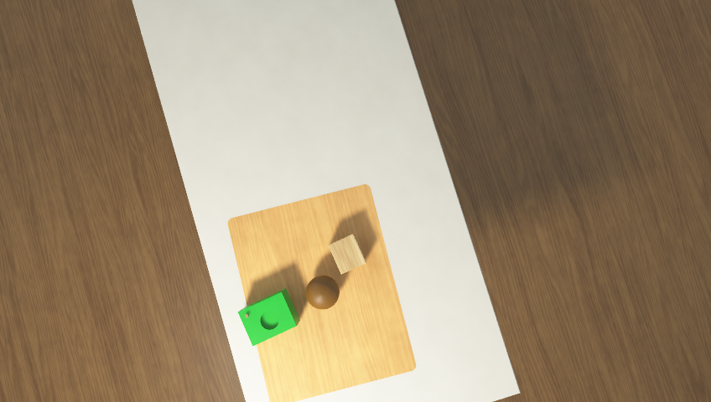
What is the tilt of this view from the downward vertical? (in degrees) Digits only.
4
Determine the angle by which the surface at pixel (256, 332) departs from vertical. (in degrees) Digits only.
90
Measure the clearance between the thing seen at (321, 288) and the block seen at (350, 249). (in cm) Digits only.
1.9
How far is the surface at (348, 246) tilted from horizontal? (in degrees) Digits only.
0
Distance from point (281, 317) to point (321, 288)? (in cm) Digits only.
9.7
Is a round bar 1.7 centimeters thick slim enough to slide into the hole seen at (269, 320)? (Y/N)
Y
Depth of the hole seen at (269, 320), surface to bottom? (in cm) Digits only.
0.9
